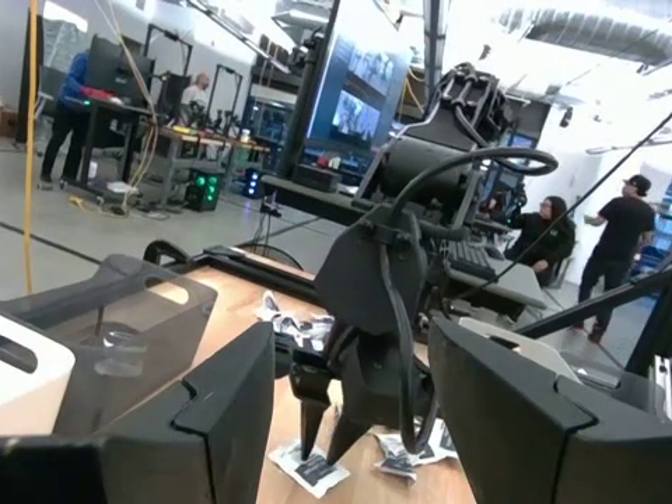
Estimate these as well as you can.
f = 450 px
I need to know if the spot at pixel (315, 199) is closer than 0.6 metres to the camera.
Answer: No.
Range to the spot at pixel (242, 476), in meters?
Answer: 0.07 metres.
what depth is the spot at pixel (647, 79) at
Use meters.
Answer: 4.79 metres.
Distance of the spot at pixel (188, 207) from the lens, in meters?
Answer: 5.20 metres.
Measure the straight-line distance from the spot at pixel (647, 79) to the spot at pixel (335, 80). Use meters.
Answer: 4.95 metres.
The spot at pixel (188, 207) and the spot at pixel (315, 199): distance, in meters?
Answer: 4.36 metres.
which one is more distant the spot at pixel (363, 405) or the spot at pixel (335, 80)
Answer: The spot at pixel (335, 80).
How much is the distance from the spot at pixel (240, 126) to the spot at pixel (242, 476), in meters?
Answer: 5.59 metres.
